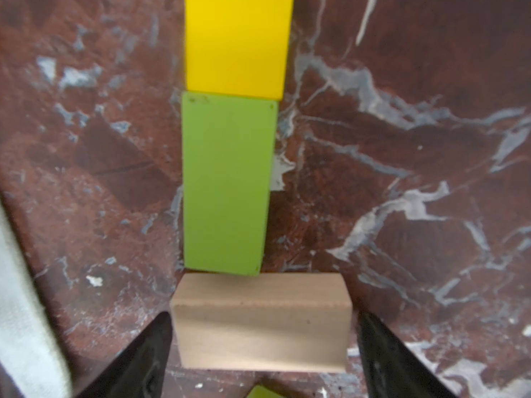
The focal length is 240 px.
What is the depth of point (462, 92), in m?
0.069
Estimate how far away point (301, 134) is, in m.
0.075
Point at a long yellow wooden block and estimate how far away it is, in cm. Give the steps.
Location: (268, 322)
Opposite edges: (174, 322), (350, 322)
Apparent size = 350 - 174 = 176 px
Actual size ≈ 5.8 cm
Distance from the camera = focal length * actual size / apparent size = 240 * 5.8 / 176 = 7.9 cm
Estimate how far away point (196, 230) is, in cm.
7.2
